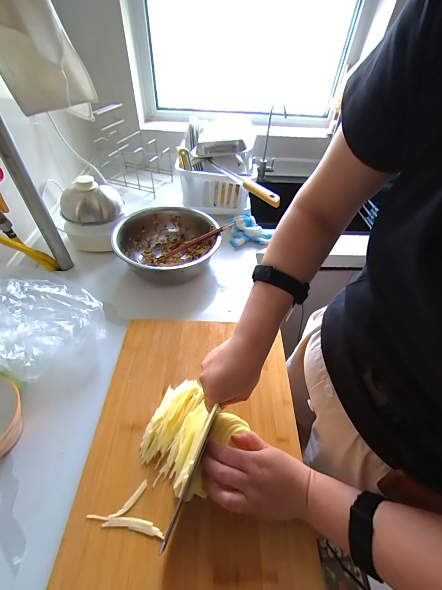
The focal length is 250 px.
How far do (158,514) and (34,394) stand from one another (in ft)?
0.903

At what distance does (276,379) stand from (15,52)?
0.660 metres

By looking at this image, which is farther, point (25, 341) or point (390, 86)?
point (25, 341)

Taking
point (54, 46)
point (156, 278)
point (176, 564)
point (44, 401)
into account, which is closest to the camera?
point (176, 564)

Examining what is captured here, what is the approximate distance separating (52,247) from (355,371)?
667 mm

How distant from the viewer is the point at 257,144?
3.407 feet

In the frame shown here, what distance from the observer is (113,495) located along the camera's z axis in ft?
1.127

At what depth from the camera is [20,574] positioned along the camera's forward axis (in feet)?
1.025

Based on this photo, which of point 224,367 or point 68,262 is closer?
point 224,367

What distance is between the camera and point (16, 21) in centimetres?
33.9

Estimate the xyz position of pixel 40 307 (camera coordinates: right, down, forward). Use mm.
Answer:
(-313, 21, 441)

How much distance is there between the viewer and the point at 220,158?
781 mm

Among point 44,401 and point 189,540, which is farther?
point 44,401

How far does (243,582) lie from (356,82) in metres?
0.553

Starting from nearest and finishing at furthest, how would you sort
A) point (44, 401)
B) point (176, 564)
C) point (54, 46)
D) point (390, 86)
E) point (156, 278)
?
point (390, 86)
point (176, 564)
point (54, 46)
point (44, 401)
point (156, 278)

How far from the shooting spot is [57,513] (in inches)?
14.41

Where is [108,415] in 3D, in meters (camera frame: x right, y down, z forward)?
(-0.183, 0.195, 0.414)

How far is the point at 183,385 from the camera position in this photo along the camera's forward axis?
0.439m

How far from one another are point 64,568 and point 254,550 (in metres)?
0.226

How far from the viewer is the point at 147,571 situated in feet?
0.984

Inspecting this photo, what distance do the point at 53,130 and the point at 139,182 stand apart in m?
0.408

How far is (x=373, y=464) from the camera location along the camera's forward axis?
315mm

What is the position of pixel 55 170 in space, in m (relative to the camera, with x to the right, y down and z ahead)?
(-0.493, -0.373, 0.760)
